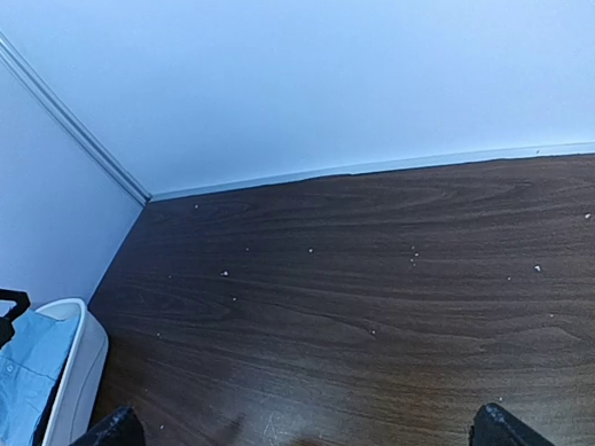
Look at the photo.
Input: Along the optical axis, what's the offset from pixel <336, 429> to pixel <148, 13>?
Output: 14.3 centimeters
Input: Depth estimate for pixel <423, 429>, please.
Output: 29.7 centimeters
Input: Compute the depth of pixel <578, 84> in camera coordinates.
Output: 35.3 centimeters
